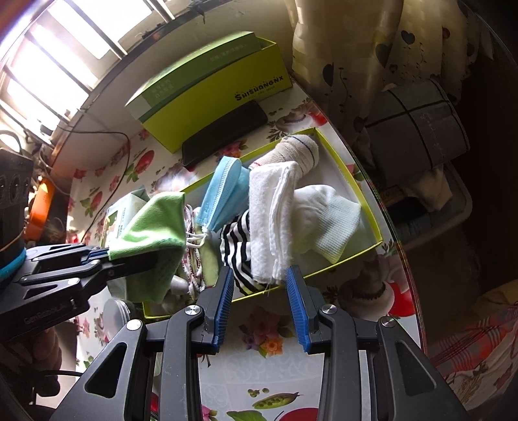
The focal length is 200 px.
- If a grasp were aimed at the exact centre of this view, on which side of the gripper would the green cloth located at (157, 227) be, left or right? Format: JSON
- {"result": "left"}
- If air were blown at the green cloth located at (157, 227) from the photo's middle outward, which way would the green cloth located at (157, 227) be pushed, right or left? Format: JSON
- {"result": "left"}
